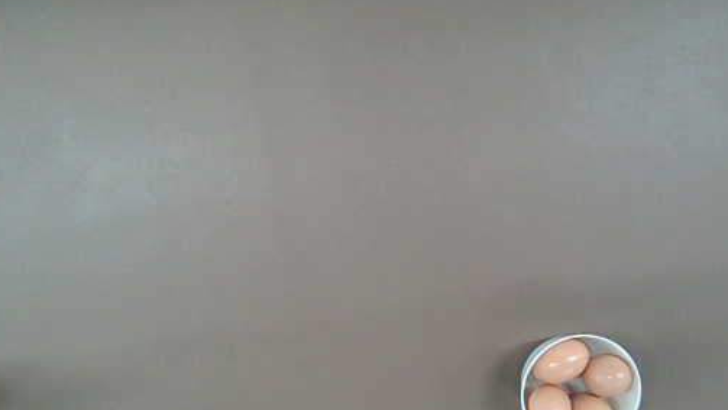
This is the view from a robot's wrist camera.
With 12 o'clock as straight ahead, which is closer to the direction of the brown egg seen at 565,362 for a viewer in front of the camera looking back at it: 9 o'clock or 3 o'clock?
9 o'clock.
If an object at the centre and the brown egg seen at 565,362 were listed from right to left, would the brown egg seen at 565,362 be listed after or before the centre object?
Before.
